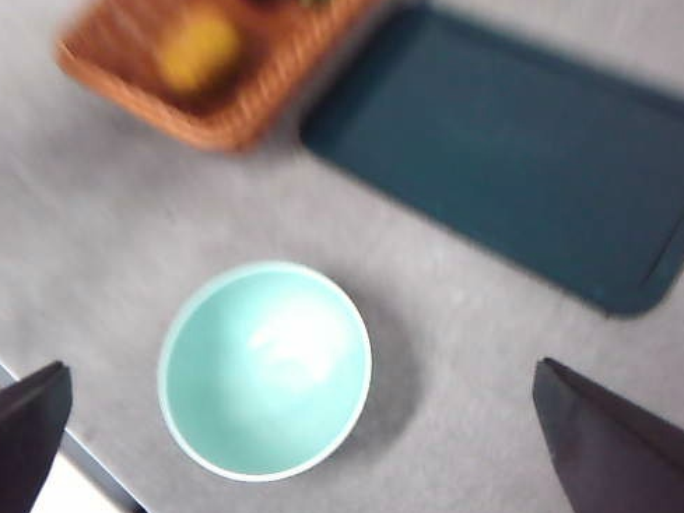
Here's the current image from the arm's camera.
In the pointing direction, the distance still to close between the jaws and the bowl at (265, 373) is 23.1 centimeters.
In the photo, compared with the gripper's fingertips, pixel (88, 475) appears lower.
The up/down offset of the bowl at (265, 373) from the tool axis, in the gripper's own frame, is 15.5 centimeters down.
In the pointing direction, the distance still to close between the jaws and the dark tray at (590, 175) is 29.4 centimeters.
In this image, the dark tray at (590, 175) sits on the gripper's right.
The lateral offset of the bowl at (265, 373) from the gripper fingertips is 2.4 centimeters left.
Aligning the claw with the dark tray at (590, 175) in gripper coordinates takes 18.8 centimeters right and 4.5 centimeters down.
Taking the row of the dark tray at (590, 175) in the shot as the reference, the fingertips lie below it.
